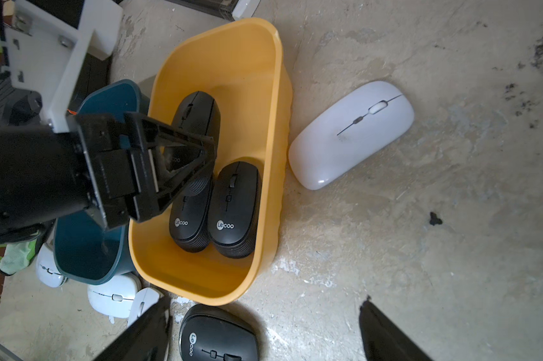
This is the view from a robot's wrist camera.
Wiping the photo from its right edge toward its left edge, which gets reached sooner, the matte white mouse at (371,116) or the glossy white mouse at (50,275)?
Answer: the matte white mouse
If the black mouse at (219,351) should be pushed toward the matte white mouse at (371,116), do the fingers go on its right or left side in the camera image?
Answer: left
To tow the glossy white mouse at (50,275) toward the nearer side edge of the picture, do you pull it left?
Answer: yes
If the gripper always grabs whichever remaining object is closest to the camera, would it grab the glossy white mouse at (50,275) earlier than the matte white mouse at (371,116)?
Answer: no
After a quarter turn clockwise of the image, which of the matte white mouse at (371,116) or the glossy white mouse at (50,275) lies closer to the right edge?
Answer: the matte white mouse
